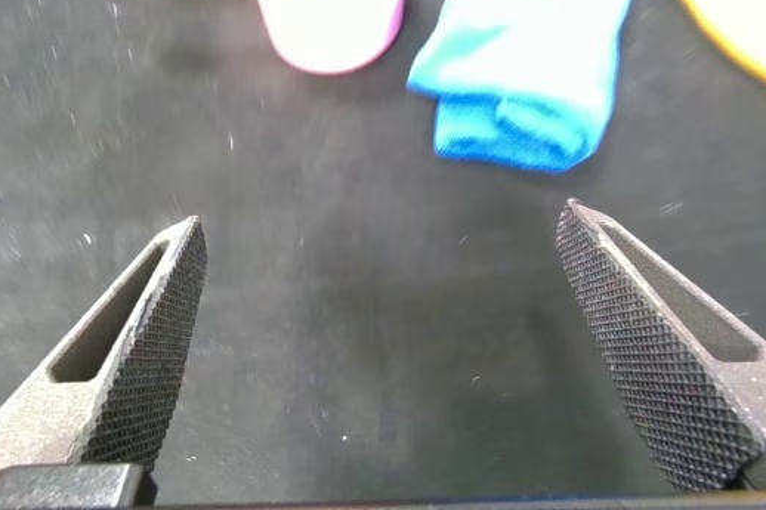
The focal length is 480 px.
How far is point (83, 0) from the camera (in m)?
0.31
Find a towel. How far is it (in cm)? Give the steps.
Pixel: (522, 74)
Edge pixels: (420, 49), (617, 79)
Span in pixels = √((617 - 420)² + (79 - 49)²) = 199 px
Physical span ≈ 10.1 cm
Depth = focal length × physical span / span in pixels = 480 × 10.1 / 199 = 24.4 cm
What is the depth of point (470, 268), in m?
0.23
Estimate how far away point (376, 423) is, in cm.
20.8
